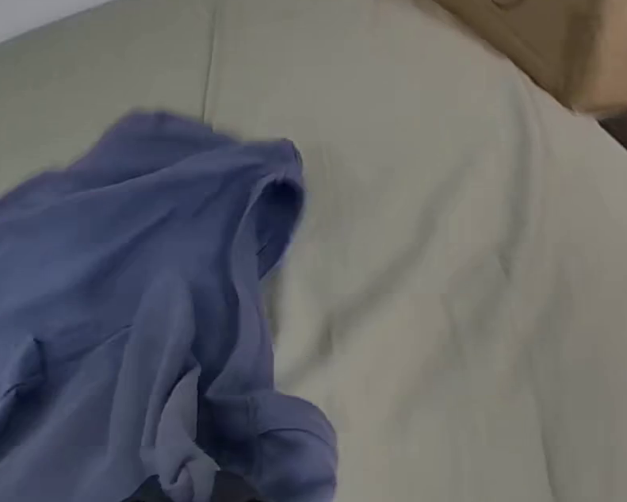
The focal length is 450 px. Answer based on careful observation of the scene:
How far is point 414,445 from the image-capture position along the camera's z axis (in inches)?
8.86

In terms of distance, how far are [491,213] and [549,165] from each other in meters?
0.095

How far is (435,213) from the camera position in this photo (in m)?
0.326

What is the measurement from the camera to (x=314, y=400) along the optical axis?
0.240 metres

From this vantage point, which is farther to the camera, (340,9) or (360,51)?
(340,9)

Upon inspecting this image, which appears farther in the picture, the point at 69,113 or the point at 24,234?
the point at 69,113

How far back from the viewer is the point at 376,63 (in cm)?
46.6

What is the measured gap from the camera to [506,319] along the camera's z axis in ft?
0.894

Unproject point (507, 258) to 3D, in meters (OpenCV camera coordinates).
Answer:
(0.136, 0.003, 0.301)

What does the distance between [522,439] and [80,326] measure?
10.19 inches

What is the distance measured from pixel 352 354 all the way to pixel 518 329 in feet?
0.357

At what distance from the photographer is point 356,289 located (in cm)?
28.6

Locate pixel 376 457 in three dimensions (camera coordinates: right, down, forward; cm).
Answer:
(3.7, 10.5, 22.1)

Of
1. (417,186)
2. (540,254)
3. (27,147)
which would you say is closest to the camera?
(540,254)

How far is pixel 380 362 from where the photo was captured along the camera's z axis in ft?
0.835

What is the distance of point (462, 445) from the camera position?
0.737 ft

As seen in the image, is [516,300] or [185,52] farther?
[185,52]

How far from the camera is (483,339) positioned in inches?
10.39

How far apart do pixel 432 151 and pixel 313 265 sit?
155 mm

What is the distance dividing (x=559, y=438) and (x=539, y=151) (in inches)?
9.75

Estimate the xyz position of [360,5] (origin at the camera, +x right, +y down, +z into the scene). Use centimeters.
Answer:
(8.1, -33.7, 57.7)

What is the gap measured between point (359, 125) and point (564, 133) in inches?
8.05

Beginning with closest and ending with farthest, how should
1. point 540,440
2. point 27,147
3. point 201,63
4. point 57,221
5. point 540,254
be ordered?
1. point 540,440
2. point 57,221
3. point 540,254
4. point 27,147
5. point 201,63
